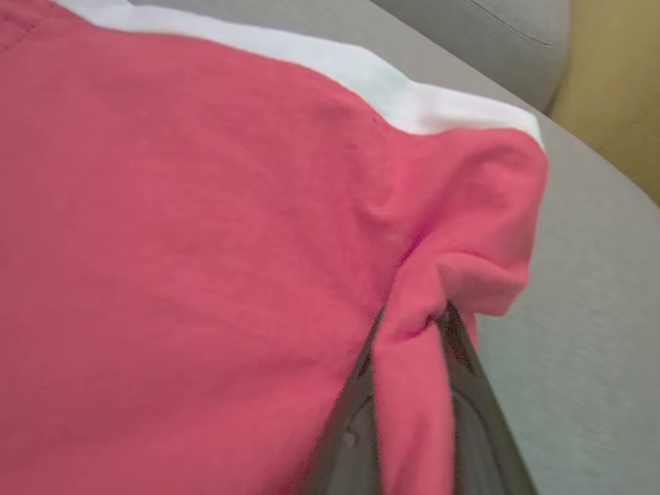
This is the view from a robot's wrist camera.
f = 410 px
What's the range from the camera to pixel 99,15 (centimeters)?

Around 18.5 cm.

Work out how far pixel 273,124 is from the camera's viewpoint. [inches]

Maybe 6.9 in.

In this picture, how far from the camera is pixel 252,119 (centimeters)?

17.4 cm or so.

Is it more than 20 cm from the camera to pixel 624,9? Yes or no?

yes

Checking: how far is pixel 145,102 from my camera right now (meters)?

The depth is 0.169 m.

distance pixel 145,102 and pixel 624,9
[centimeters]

About 45.4 cm apart.

